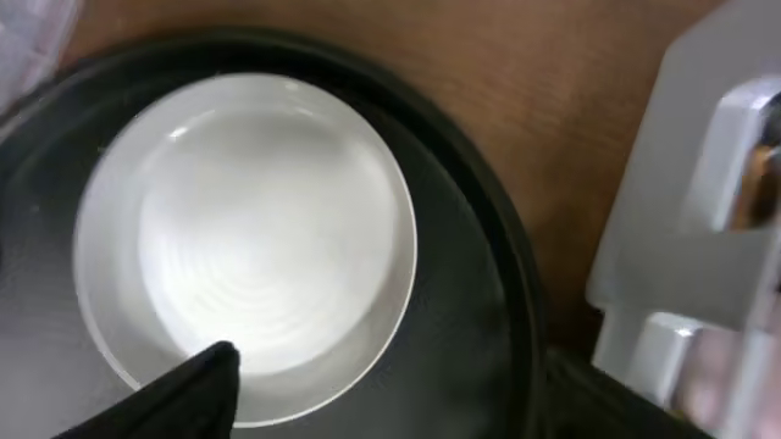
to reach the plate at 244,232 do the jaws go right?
nope
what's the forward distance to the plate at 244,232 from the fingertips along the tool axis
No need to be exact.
~0.14 meters
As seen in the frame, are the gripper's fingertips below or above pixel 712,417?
above
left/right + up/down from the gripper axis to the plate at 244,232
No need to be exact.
left 0.08 meters, down 0.03 meters
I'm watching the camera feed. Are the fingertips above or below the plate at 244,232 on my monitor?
below
